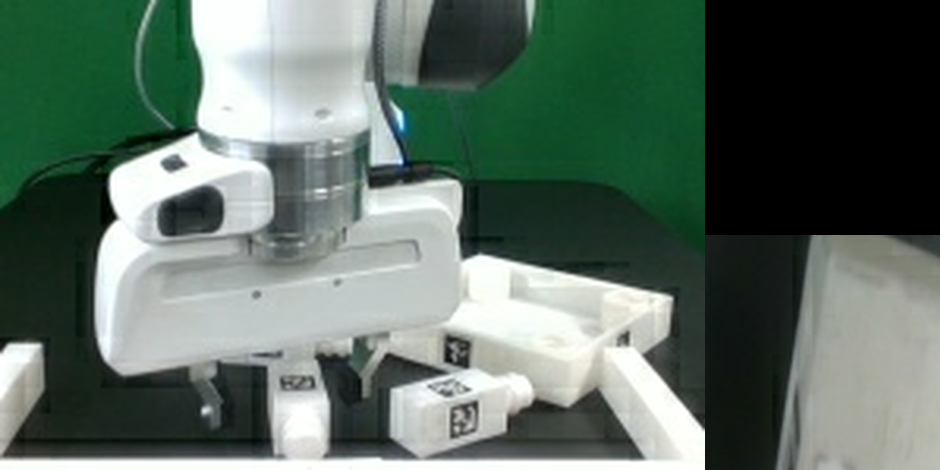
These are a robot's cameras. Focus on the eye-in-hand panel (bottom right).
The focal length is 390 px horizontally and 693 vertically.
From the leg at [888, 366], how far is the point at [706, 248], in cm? 4.4 cm
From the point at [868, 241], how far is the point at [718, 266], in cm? 3.6 cm
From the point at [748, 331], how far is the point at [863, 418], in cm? 3.5 cm
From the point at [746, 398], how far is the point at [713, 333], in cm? 1.1 cm
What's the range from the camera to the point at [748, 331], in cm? 8.8 cm
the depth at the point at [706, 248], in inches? 3.3 in
